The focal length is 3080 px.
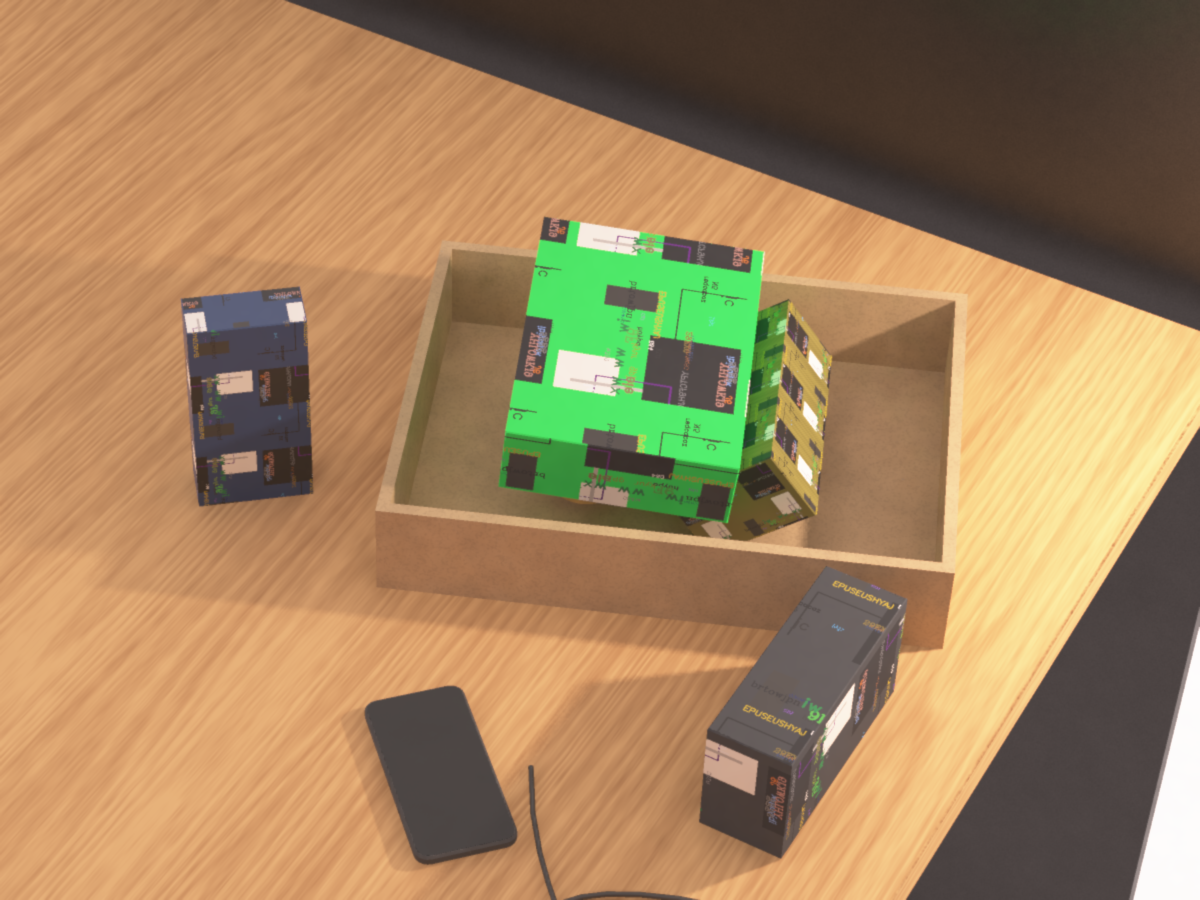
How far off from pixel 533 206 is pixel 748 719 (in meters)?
0.66

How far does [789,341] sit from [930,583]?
22.9cm

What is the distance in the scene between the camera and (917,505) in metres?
2.25

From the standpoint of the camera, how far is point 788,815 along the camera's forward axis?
198.4cm

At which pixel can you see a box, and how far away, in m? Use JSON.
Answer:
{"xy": [801, 711], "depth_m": 1.980}

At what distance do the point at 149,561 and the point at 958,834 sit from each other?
3.523ft

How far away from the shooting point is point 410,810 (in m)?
2.02

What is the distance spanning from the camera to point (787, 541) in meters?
2.22

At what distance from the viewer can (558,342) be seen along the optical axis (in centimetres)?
217.3

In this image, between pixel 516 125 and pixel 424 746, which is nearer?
pixel 424 746

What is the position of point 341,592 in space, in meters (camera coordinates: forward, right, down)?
(2.173, -0.182, 0.100)

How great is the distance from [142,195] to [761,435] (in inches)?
24.33

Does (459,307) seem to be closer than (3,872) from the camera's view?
No

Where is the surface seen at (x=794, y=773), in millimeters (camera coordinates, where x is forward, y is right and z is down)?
(1958, 123, 205)

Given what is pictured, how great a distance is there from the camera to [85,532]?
220.8cm

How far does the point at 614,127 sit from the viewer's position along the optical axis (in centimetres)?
258.4

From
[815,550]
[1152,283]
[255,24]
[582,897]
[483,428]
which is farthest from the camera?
[255,24]

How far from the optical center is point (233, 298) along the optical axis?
2148 mm
